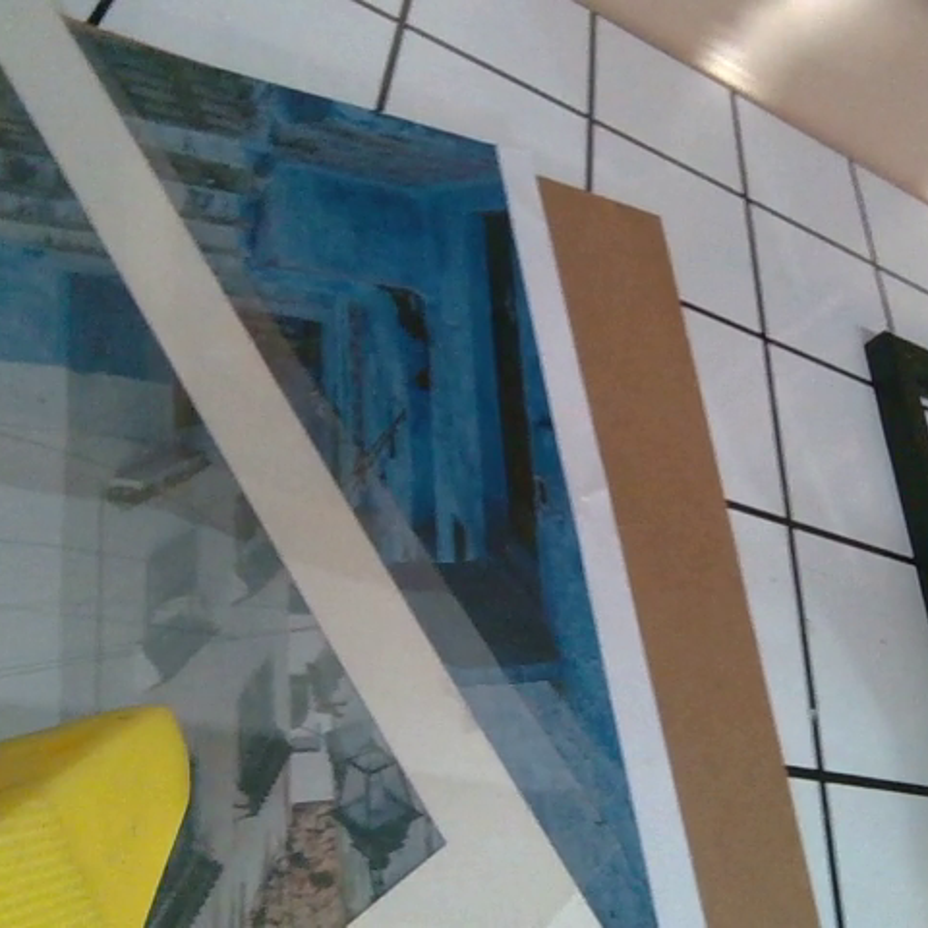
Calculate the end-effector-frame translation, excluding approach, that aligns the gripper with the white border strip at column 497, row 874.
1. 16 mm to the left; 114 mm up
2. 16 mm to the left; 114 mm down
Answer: 2. 16 mm to the left; 114 mm down
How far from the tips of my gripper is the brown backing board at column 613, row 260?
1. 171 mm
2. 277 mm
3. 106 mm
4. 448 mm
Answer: 2. 277 mm
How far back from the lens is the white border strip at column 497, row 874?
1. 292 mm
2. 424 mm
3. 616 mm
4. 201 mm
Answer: 4. 201 mm
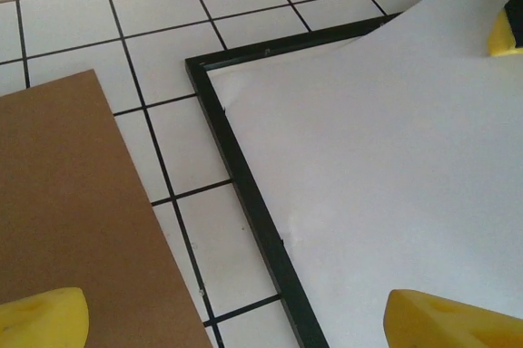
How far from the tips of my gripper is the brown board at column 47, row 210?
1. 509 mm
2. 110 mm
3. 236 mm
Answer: 3. 236 mm
